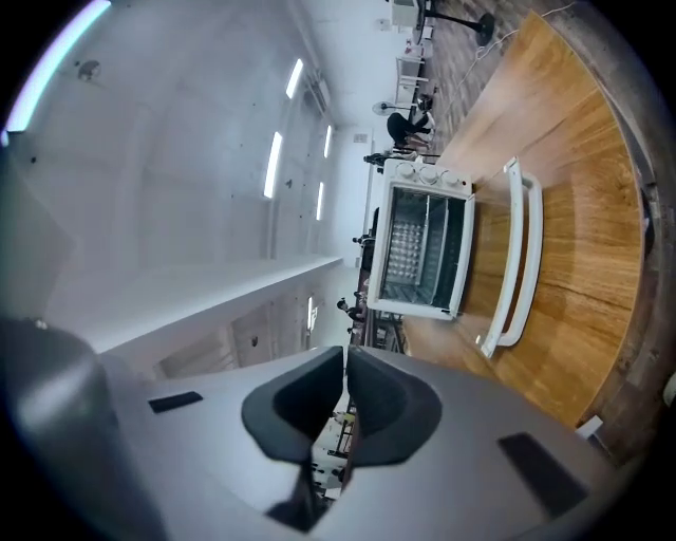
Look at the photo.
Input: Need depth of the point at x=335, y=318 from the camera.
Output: Close to 585.7 centimeters.
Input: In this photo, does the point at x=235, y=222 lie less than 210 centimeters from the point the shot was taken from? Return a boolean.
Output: false
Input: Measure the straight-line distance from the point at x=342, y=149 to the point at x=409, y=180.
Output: It comes to 597.8 centimeters.
